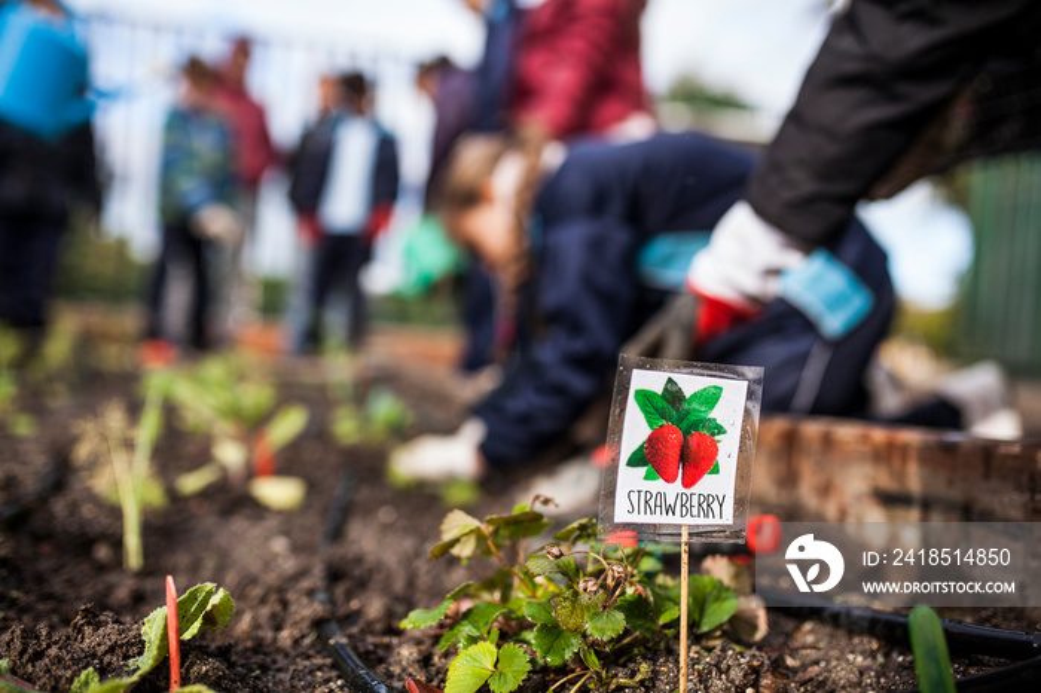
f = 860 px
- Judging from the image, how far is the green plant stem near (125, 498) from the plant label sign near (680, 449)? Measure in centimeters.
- about 57 centimeters
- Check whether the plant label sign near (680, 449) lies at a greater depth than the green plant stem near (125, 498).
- no
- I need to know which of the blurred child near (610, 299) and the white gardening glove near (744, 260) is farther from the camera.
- the blurred child
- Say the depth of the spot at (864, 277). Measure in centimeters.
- about 98 centimeters
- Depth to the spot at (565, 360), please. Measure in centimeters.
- about 114 centimeters
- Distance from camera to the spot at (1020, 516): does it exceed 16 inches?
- yes
